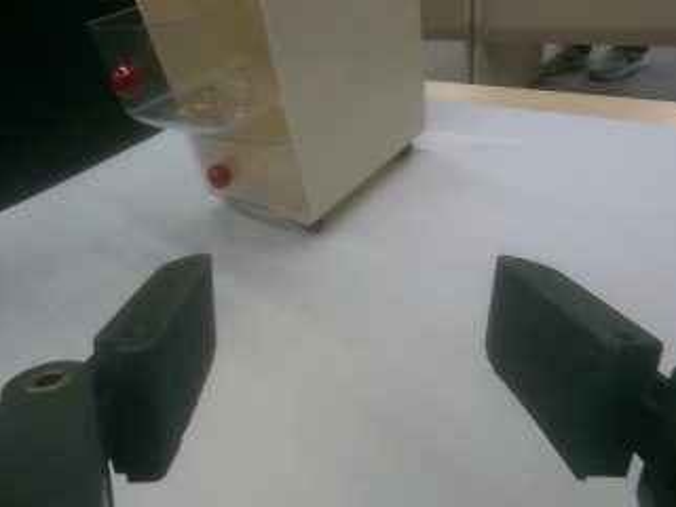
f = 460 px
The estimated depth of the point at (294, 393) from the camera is 23 centimetres.
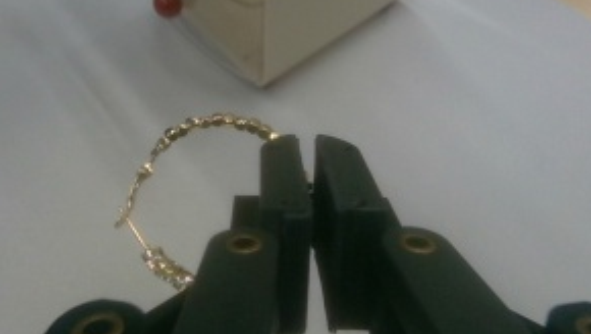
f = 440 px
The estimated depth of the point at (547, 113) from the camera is 30 centimetres.
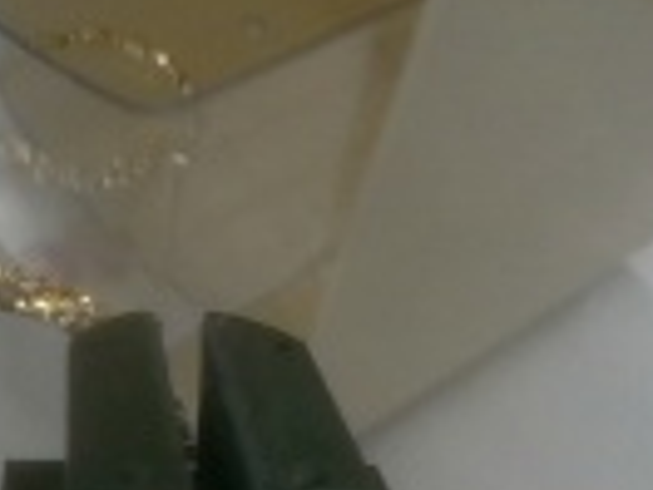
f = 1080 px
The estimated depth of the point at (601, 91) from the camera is 22 centimetres.
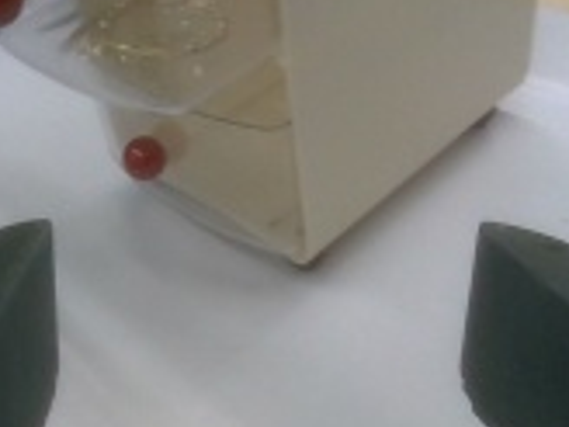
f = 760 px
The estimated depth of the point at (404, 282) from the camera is 30 centimetres.
